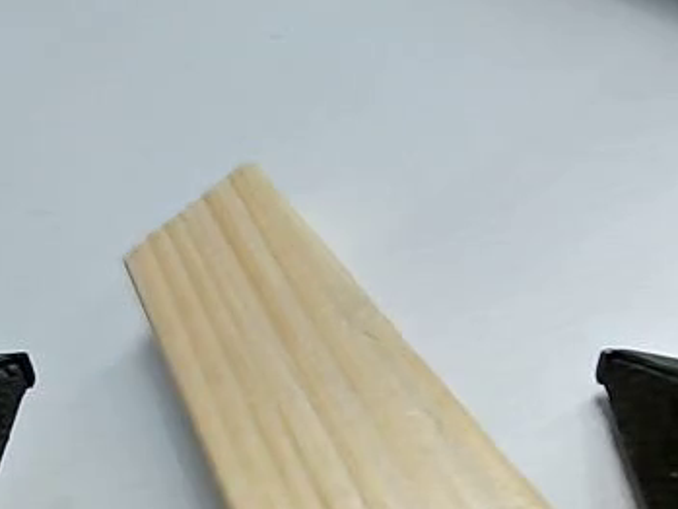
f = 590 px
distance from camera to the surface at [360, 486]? Somewhere near 8.2 centimetres.
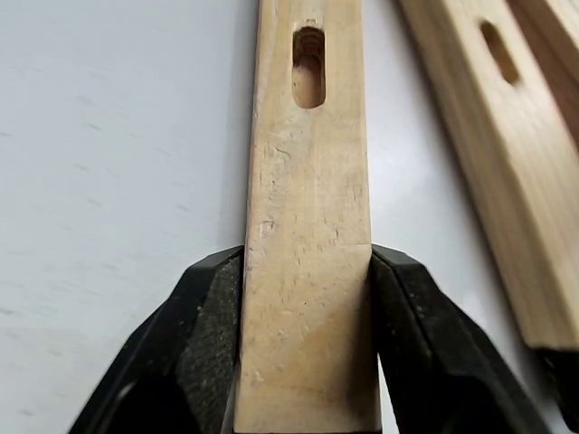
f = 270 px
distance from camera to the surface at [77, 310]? Somewhere near 8.8 centimetres.
